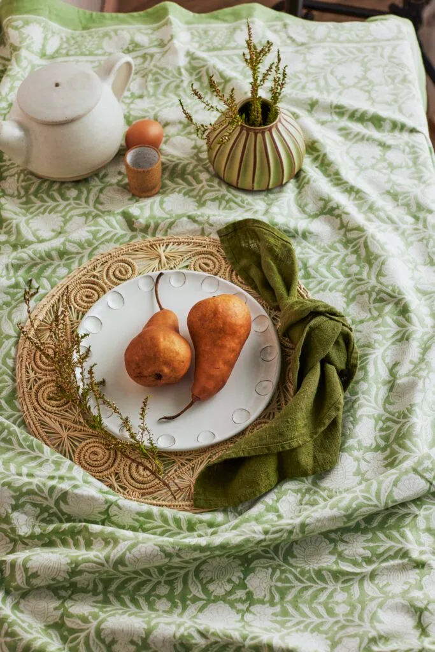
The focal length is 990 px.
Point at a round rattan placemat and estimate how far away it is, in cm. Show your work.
Position in the image: (69, 416)
Edges: (104, 483), (157, 239)
Apparent size = √((157 − 104)² + (483 − 239)²) = 250 px
True size ≈ 30.4 cm
Distance from the camera = focal length × true size ÷ apparent size = 990 × 30.4 ÷ 250 = 120.4 cm
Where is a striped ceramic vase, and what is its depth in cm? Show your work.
Position in the image: (259, 154)
Edges: (212, 165), (304, 142)
Apparent size = √((304 − 212)² + (165 − 142)²) = 95 px
True size ≈ 13.1 cm
Distance from the camera = focal length × true size ÷ apparent size = 990 × 13.1 ÷ 95 = 136.5 cm
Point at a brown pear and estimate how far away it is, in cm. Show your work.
Position in the image: (215, 344)
Edges: (174, 418), (229, 294)
Apparent size = √((229 − 174)² + (418 − 294)²) = 136 px
True size ≈ 16.1 cm
Distance from the camera = focal length × true size ÷ apparent size = 990 × 16.1 ÷ 136 = 117.2 cm
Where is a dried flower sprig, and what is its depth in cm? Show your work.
Position in the image: (88, 384)
Edges: (23, 293), (174, 496)
Apparent size = √((174 − 23)² + (496 − 293)²) = 253 px
True size ≈ 30.1 cm
Distance from the camera = focal length × true size ÷ apparent size = 990 × 30.1 ÷ 253 = 117.8 cm
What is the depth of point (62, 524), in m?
1.133
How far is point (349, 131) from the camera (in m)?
1.488
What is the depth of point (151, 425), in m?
1.176
